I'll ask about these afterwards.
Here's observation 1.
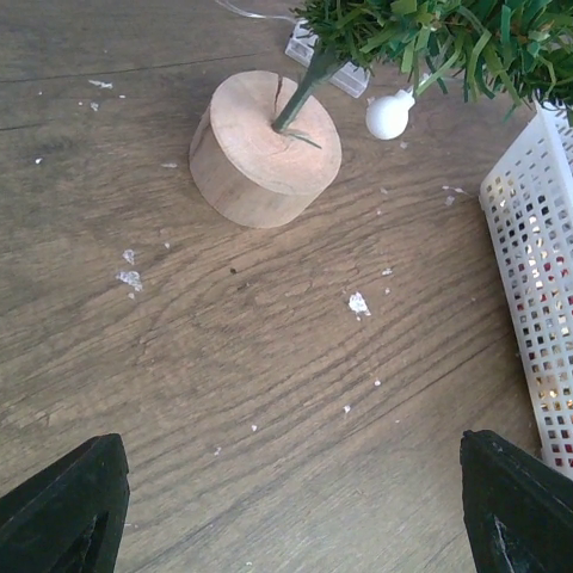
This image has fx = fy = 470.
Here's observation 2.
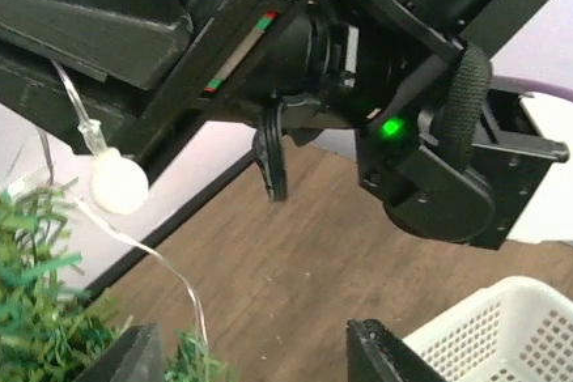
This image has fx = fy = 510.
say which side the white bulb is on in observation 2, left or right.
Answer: Left
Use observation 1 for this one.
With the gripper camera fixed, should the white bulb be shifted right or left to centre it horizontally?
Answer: Left
